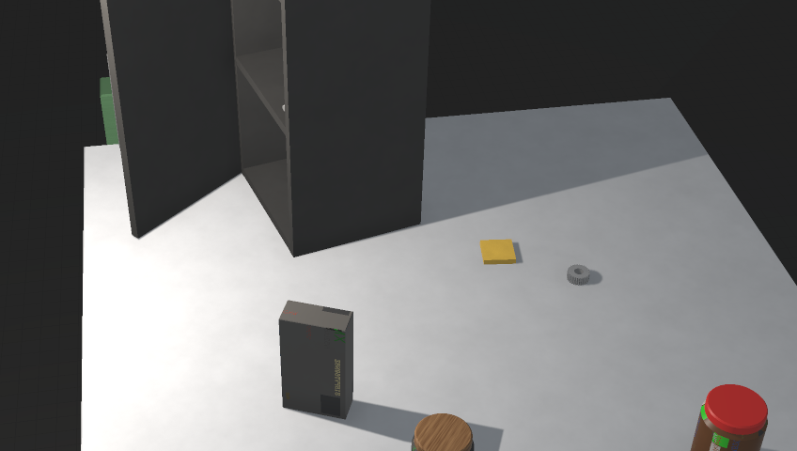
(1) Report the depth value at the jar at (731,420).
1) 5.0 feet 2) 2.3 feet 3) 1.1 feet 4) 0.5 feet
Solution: 1
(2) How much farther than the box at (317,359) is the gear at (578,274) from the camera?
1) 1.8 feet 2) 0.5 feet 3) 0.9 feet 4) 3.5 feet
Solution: 3
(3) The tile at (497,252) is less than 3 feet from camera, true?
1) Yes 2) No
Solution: 2
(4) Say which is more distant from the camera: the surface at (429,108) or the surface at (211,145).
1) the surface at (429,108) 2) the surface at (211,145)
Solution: 1
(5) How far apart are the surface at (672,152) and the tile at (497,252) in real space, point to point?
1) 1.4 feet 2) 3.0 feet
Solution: 1
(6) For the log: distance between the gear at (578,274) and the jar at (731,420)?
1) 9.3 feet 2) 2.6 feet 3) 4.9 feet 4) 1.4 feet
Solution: 4
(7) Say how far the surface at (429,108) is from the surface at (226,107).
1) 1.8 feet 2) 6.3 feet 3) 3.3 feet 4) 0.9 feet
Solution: 2
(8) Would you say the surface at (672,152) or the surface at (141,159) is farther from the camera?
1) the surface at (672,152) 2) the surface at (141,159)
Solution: 1
